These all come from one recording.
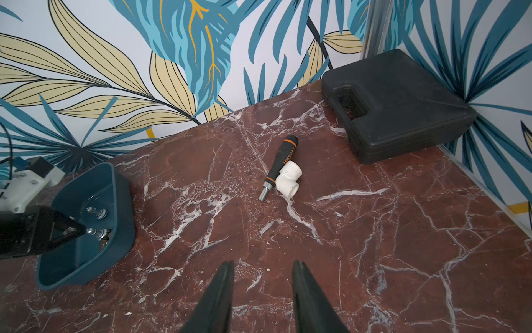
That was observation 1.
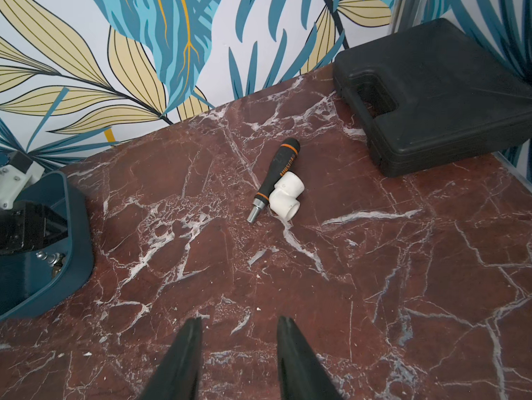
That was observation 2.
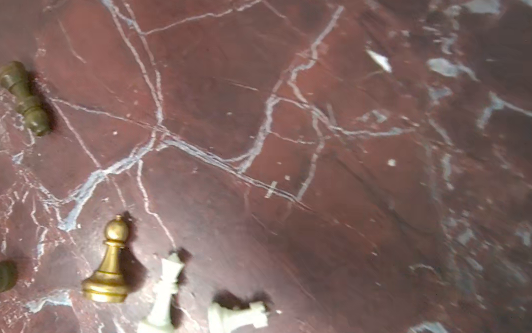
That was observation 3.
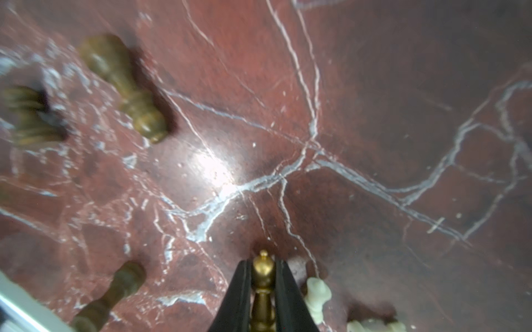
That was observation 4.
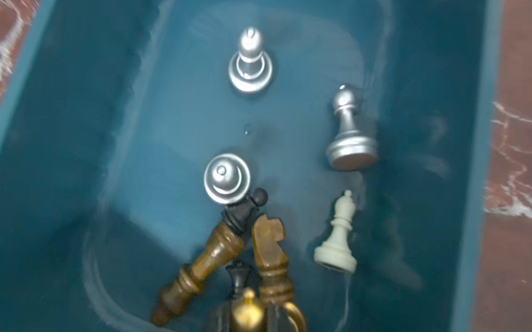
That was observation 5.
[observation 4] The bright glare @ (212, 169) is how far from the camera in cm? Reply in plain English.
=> About 9.4 centimetres.
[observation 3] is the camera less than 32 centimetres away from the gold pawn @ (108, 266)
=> yes
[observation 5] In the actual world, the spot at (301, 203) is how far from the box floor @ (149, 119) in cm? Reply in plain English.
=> The distance is about 9.4 centimetres.
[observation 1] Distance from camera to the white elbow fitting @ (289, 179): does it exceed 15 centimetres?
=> yes
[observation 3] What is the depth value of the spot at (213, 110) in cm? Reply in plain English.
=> It's 18.2 centimetres away.
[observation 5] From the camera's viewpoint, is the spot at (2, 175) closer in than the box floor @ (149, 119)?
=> yes
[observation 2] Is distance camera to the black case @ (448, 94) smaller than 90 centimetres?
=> yes
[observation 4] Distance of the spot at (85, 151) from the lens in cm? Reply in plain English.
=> Depth: 9.9 centimetres.
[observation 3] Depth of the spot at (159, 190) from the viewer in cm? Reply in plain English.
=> It's roughly 18.0 centimetres from the lens.
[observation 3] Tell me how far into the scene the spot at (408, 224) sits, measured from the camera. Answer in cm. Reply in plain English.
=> Around 17.9 centimetres.
